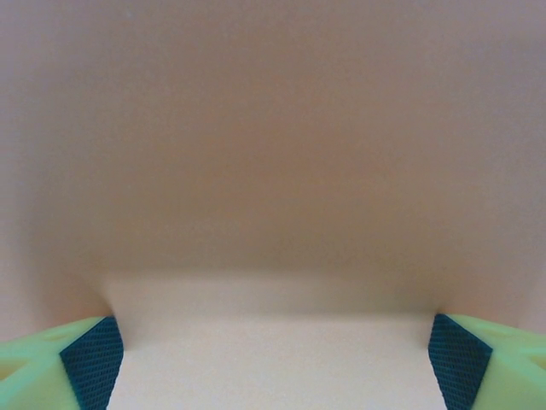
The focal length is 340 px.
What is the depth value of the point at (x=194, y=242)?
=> Depth: 0.078 metres.
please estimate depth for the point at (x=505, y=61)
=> Roughly 0.062 metres.
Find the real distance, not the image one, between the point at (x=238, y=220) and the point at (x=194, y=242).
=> Around 0.012 metres, point to point.
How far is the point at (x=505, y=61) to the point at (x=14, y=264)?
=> Straight line: 0.115 metres.
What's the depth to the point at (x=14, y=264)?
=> Roughly 0.081 metres from the viewpoint.
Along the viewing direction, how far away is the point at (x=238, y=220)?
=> About 0.076 metres from the camera.
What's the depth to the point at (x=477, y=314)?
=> Around 0.086 metres.
